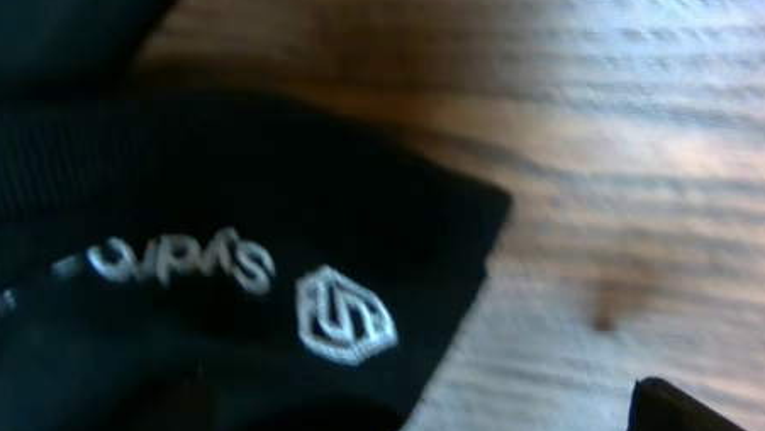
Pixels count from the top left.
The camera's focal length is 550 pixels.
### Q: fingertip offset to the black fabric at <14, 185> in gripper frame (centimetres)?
5.3cm to the left / 4.3cm up / 0.5cm back

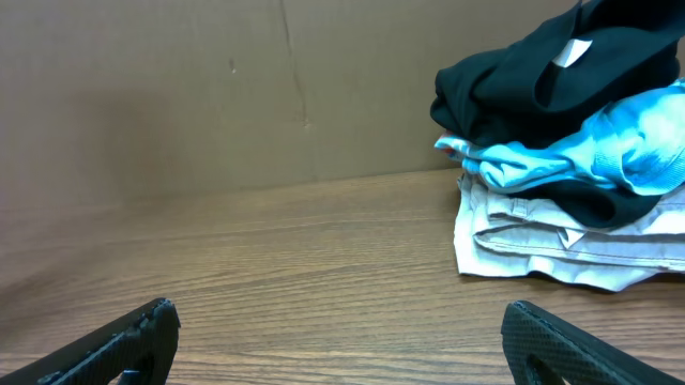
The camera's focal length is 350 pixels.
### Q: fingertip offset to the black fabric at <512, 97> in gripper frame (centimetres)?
15.2cm to the right / 1.9cm up / 24.2cm forward

